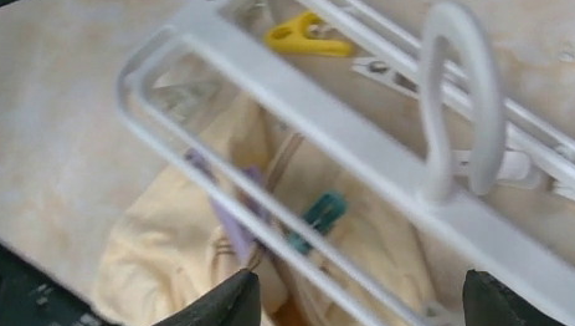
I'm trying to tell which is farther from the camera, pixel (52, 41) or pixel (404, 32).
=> Pixel (52, 41).
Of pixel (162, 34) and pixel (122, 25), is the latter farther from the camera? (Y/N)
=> Y.
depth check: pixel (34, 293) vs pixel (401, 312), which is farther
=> Pixel (34, 293).
